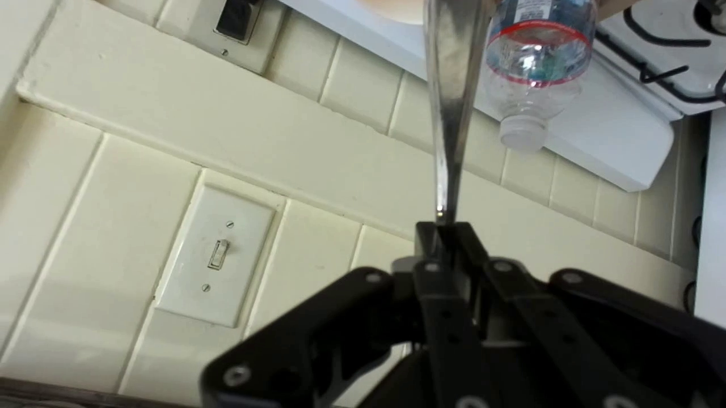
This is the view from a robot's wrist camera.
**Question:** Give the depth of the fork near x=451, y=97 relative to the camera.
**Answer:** 0.155m

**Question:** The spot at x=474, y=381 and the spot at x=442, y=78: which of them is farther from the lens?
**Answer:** the spot at x=442, y=78

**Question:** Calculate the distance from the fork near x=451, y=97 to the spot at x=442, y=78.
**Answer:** 0.008m

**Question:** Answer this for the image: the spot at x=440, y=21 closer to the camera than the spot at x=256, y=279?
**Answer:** yes

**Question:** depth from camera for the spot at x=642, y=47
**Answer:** 0.452m

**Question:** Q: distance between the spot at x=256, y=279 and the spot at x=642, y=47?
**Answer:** 0.474m

